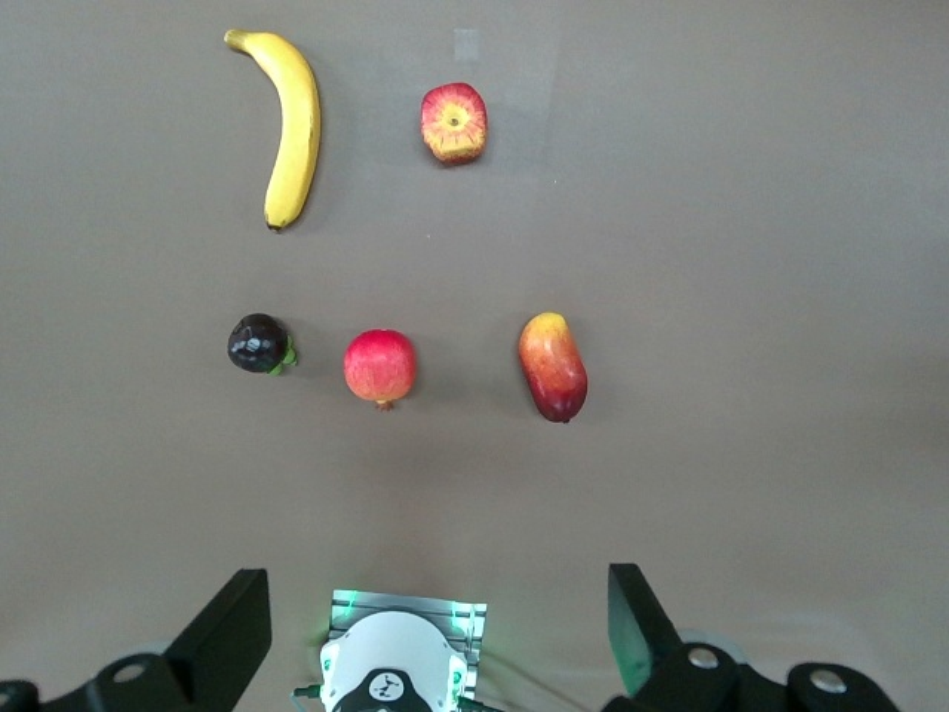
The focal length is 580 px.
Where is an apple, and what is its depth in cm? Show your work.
Position in the image: (452, 107)
Edges: (454, 83), (454, 163)
Apparent size = 163 - 83 = 80 px
True size: about 7.2 cm
Distance from the camera = focal length * true size / apparent size = 580 * 7.2 / 80 = 52.2 cm
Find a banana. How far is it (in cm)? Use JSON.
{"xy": [278, 58], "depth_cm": 54.3}
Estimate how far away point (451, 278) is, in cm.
62.8
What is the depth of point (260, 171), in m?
0.596
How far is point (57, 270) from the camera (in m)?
0.618
